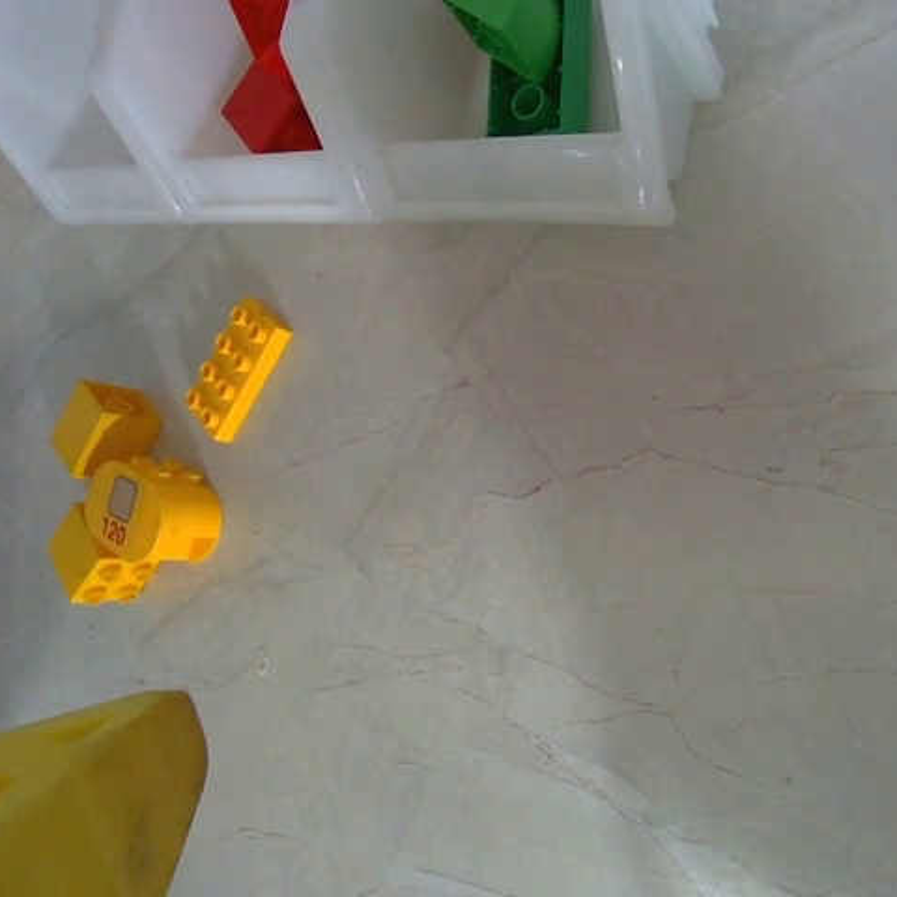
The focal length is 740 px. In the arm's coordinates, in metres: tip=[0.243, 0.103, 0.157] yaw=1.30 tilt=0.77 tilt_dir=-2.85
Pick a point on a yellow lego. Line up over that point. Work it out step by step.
Yellow lego: pixel (249, 350)
Spot straight below the gripper: (789, 639)
Gap right in the image ~ -0.233 m
Gap up in the image ~ 0.125 m
Image right, in the arm's axes = (cos(yaw), sin(yaw)) = (cos(1.30), sin(1.30)) = (0.267, 0.964)
Image up, in the arm's axes = (-sin(yaw), cos(yaw)) = (-0.964, 0.267)
Move = gap right * image right + gap up * image up = -0.233 * (0.267, 0.964) + 0.125 * (-0.964, 0.267) = (-0.183, -0.191) m
New position = tip + move = (0.243, 0.103) + (-0.183, -0.191) = (0.060, -0.088) m
Length of the move = sqrt((-0.183)**2 + (-0.191)**2) = 0.265 m
Lined up before the move (within 0.02 m)? 0.265 >= 0.02, so no
